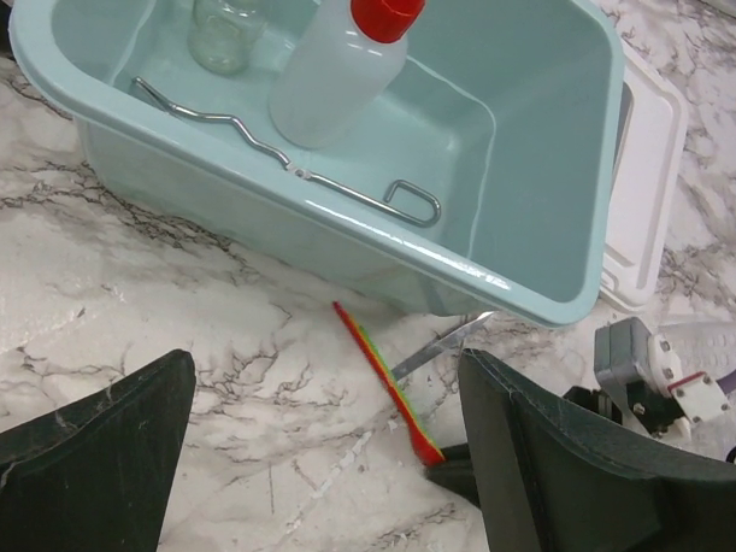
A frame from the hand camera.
If the teal bin near (489, 127) were nudged away from the picture's centre line, which way would it travel, right or left?
right
Dragging the teal bin near (489, 127) to the left in the image: away from the centre or toward the centre?
toward the centre
